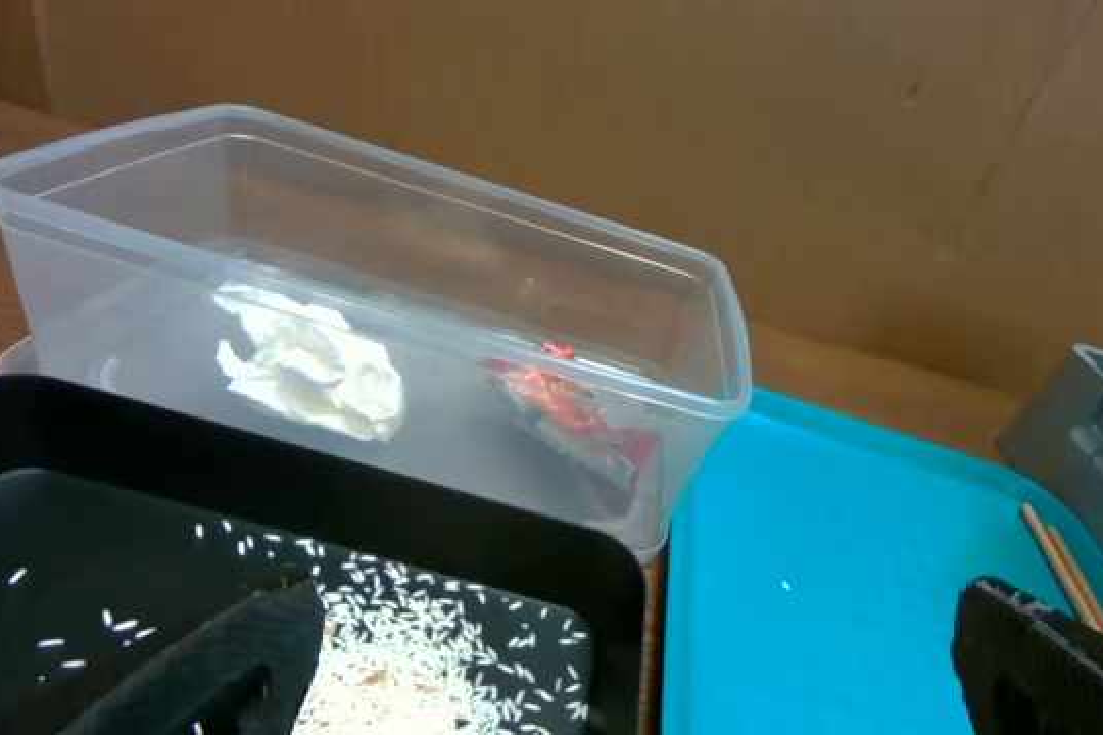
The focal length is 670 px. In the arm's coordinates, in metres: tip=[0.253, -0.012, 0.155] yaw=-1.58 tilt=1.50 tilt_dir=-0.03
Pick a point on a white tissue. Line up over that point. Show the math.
White tissue: at (319, 376)
Going straight down, the gripper lands: below the picture
Offset right in the picture ≈ -0.106 m
Offset up in the picture ≈ 0.170 m
Picture right, in the arm's axes = (cos(yaw), sin(yaw)) = (cos(-1.58), sin(-1.58)) = (-0.009, -1.000)
Picture up, in the arm's axes = (-sin(yaw), cos(yaw)) = (1.000, -0.009)
Move = offset right × picture right + offset up × picture up = -0.106 × (-0.009, -1.000) + 0.170 × (1.000, -0.009) = (0.171, 0.104) m
Target = tip + move = (0.253, -0.012) + (0.171, 0.104) = (0.424, 0.092) m
Length of the move = √(0.171² + 0.104²) = 0.200 m
Already lined up (within 0.02 m)? 0.200 ≥ 0.02, so no
